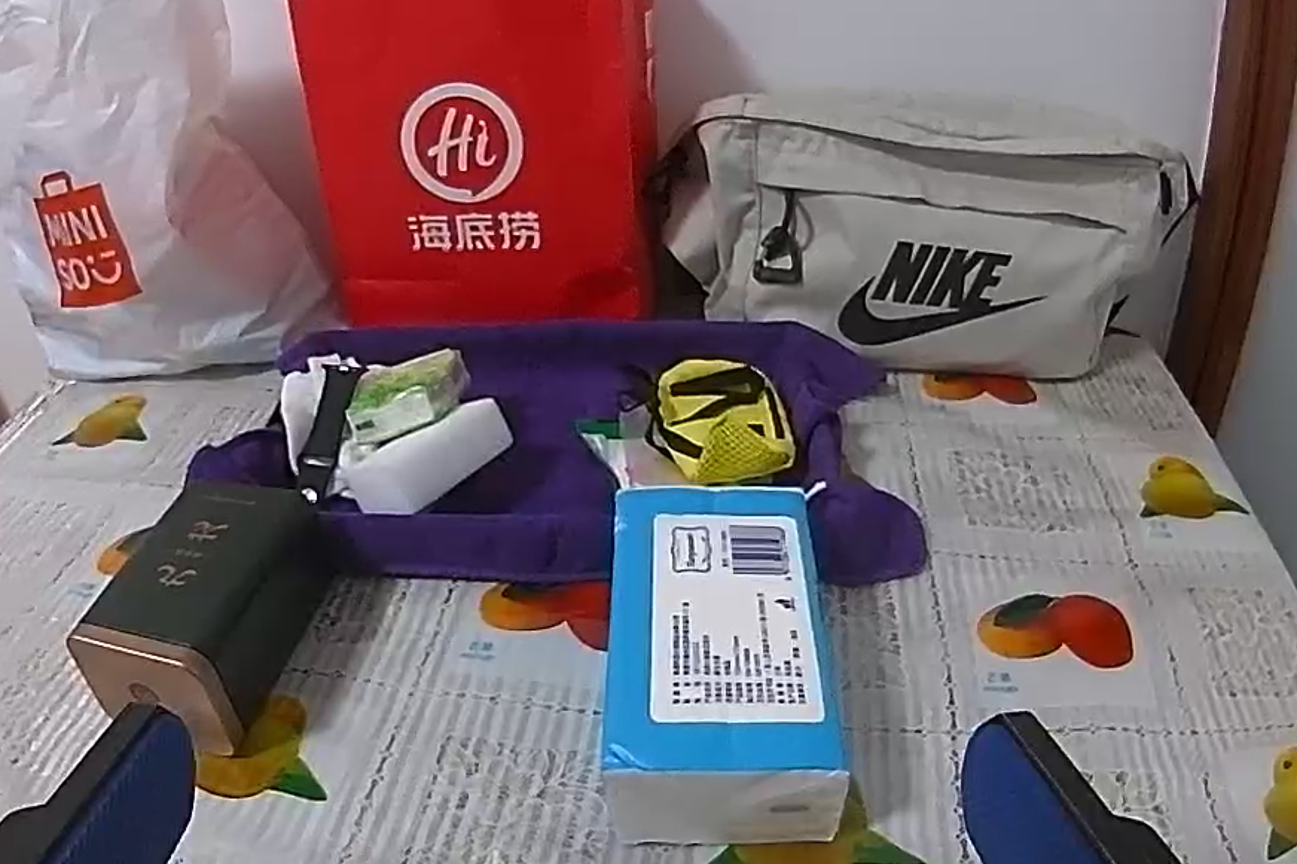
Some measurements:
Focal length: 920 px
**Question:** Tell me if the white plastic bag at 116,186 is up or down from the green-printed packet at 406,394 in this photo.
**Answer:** up

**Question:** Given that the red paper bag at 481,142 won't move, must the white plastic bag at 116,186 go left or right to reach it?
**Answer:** right

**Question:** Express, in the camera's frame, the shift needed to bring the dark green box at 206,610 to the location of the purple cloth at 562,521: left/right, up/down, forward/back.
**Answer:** right 15.3 cm, up 3.5 cm, forward 7.5 cm

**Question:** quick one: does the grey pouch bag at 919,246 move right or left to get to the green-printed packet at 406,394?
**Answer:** left

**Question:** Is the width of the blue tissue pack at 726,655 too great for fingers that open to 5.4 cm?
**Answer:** yes

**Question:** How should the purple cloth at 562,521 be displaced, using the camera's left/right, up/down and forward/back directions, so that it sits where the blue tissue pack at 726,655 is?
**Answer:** right 6.4 cm, down 4.4 cm, back 10.4 cm

